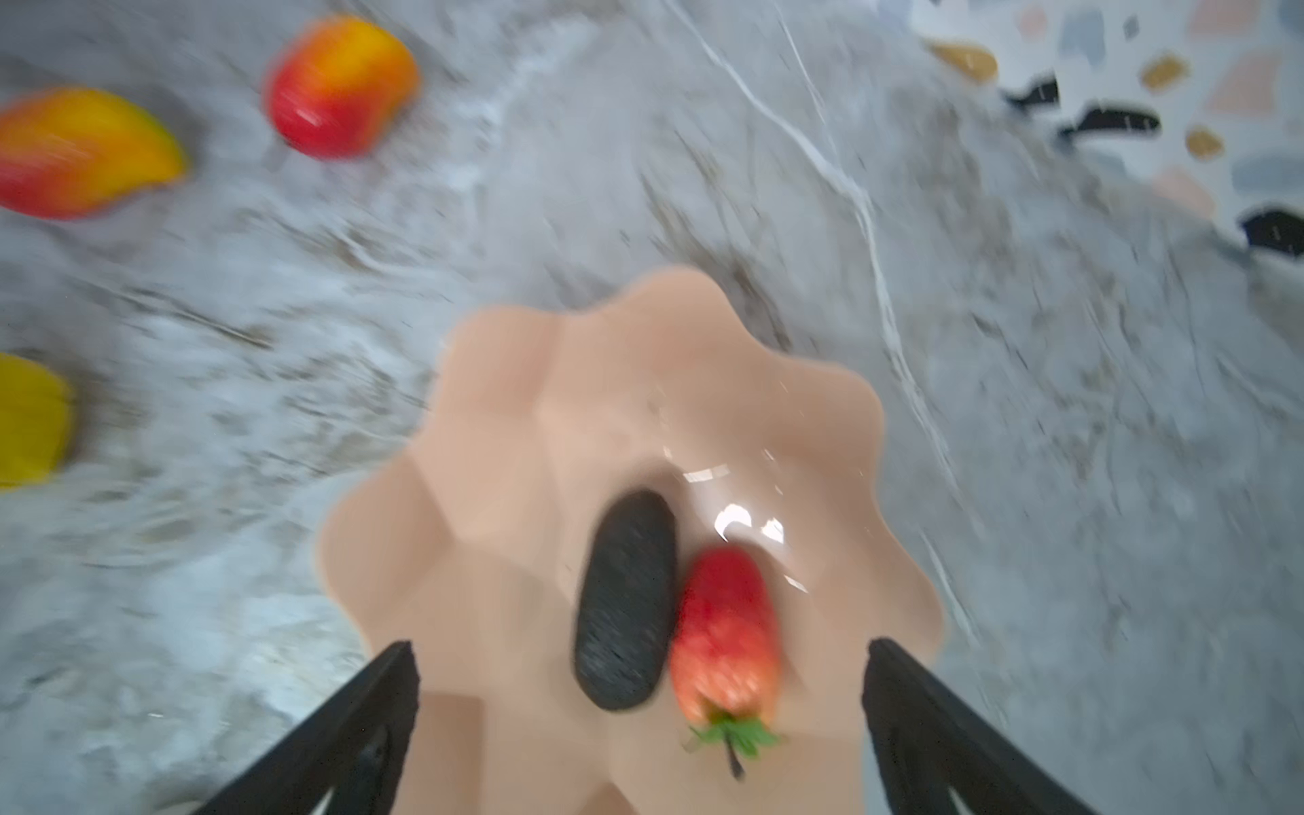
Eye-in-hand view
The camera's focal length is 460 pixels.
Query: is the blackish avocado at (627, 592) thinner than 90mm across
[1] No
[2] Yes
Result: [2] Yes
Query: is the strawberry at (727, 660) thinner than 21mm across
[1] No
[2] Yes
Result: [1] No
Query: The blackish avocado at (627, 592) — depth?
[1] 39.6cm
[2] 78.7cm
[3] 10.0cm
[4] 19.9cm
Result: [4] 19.9cm
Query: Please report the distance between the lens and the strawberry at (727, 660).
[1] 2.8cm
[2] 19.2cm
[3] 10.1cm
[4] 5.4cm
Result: [2] 19.2cm
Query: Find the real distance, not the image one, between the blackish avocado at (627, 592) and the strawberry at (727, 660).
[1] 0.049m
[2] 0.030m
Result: [1] 0.049m
